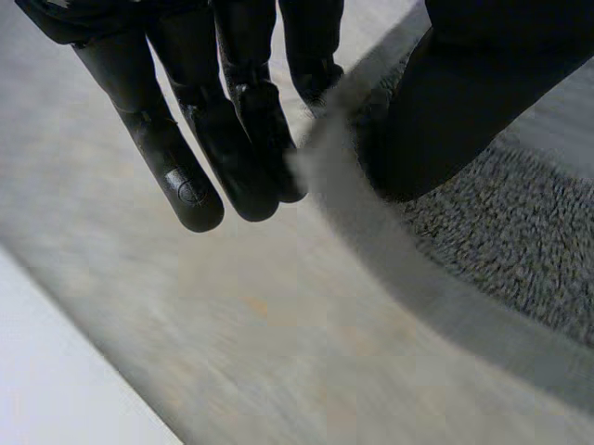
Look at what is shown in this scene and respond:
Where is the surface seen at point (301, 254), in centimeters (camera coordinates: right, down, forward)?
(0.5, 4.3, 53.8)

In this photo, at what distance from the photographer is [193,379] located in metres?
0.542

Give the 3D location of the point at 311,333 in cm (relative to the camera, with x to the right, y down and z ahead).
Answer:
(1.9, 15.1, 50.9)

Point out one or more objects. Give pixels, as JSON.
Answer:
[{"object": "cloth", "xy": [483, 232]}]

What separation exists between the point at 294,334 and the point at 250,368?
0.083 m

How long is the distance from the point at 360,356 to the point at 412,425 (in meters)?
0.102

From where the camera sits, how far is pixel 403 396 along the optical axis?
0.461 m

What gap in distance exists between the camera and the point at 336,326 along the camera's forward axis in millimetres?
502

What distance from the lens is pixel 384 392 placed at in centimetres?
46.8

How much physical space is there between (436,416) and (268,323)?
24.8cm

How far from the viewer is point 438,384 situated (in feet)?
1.487

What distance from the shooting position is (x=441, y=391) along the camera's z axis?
451mm

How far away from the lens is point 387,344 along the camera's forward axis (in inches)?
18.90

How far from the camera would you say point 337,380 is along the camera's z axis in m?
0.488

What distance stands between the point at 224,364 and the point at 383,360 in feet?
0.753
